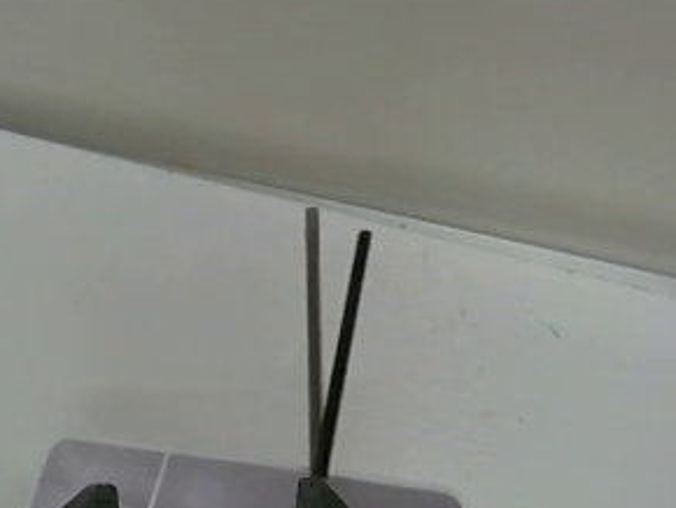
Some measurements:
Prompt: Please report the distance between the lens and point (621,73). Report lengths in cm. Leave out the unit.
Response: 38.6

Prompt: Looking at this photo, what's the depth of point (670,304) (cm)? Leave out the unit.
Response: 47.2

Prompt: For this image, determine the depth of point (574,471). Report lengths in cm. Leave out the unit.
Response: 42.3

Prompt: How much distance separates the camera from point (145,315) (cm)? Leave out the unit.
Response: 43.8

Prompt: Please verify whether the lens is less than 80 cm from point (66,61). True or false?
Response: True

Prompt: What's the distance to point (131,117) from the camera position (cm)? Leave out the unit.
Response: 47.5

